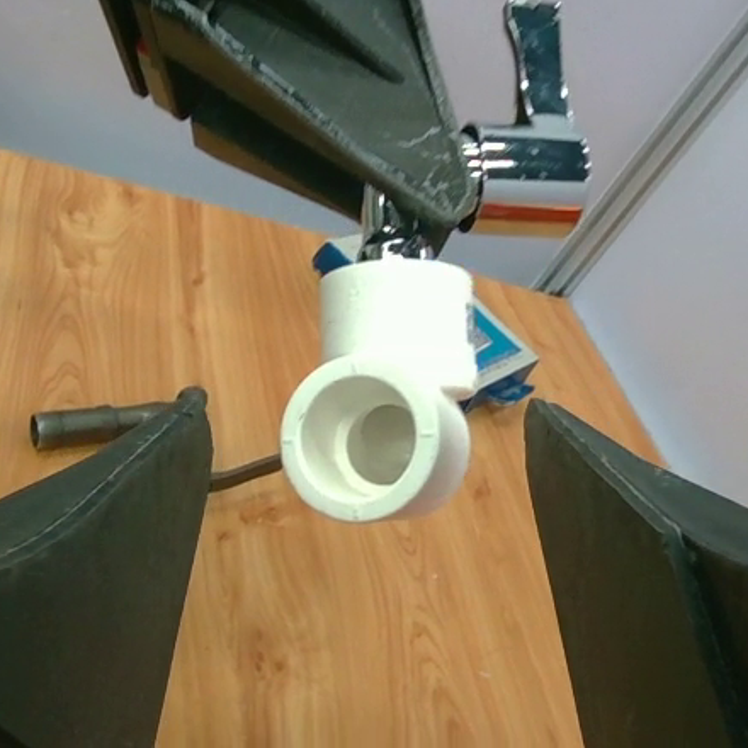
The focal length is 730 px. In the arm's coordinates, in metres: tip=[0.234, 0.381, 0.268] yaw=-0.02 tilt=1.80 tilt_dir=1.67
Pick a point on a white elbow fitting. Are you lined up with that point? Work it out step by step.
White elbow fitting: at (374, 425)
Where the gripper would land, going straight down: (327, 451)
Gap right in the image: about 0.009 m
Gap up in the image: about 0.007 m
Image right, in the arm's axes = (cos(yaw), sin(yaw)) = (cos(-0.02), sin(-0.02)) = (1.000, -0.020)
Image up, in the arm's axes = (-sin(yaw), cos(yaw)) = (0.020, 1.000)
Move = gap right * image right + gap up * image up = 0.009 * (1.000, -0.020) + 0.007 * (0.020, 1.000) = (0.009, 0.007) m
Goal = tip + move = (0.234, 0.381) + (0.009, 0.007) = (0.243, 0.388) m
Distance to move = sqrt(0.009^2 + 0.007^2) = 0.011 m
Lined up (within 0.02 m)? 0.011 < 0.02, so yes
